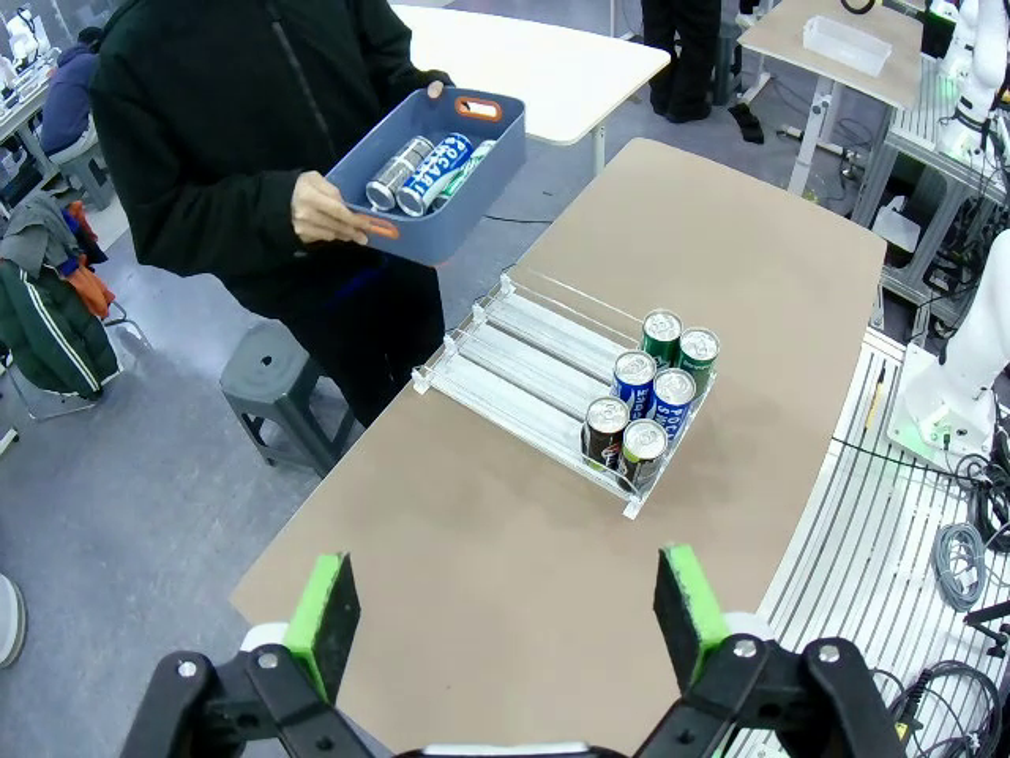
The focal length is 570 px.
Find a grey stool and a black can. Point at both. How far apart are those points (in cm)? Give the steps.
Grey stool: pixel (269, 378), depth ≈ 147.9 cm
Black can: pixel (608, 414), depth ≈ 66.3 cm
Difference across the image ≈ 78.2 cm
Depth difference = 147.9 - 66.3 = 81.6 cm
Distance = √(difference across the image² + depth difference²) = √(78.2² + 81.6²) = 113.0 cm
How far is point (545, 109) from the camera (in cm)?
125.6
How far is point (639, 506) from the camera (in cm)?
71.5
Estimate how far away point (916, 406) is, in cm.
85.7
